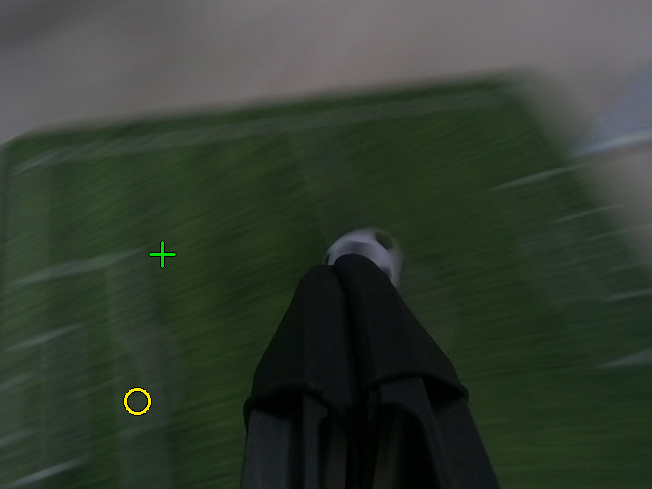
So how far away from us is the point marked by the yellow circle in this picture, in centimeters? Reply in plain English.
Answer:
It's about 12.1 cm away.
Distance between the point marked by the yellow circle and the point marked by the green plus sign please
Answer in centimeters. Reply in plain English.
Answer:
My estimate is 5.1 cm.
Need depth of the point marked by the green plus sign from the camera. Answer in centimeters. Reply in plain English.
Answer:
Depth: 14.7 cm.
